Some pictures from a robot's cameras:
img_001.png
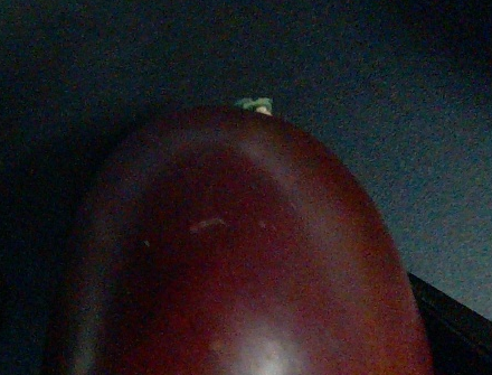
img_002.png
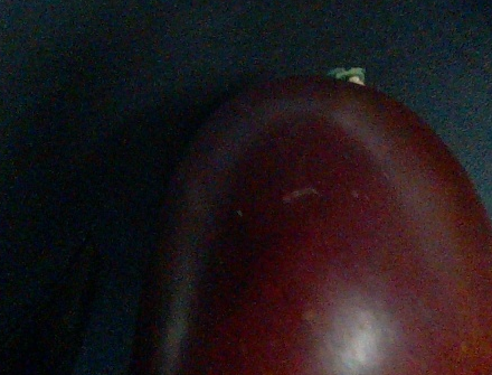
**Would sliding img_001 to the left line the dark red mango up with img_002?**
no

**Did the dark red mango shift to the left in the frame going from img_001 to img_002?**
no

